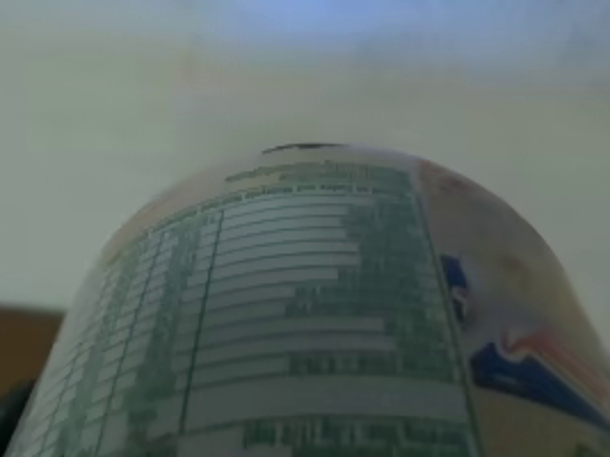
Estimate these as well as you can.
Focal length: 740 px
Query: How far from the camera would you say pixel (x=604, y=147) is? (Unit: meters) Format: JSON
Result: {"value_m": 0.204}
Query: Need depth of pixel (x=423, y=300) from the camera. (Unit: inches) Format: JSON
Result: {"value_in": 2.7}
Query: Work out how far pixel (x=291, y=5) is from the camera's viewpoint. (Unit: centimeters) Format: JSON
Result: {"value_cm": 18.3}
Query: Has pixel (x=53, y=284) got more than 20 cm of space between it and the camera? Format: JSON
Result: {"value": true}
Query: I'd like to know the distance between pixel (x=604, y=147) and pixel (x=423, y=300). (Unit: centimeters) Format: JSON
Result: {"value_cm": 15.6}
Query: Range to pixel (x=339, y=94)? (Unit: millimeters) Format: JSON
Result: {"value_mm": 200}
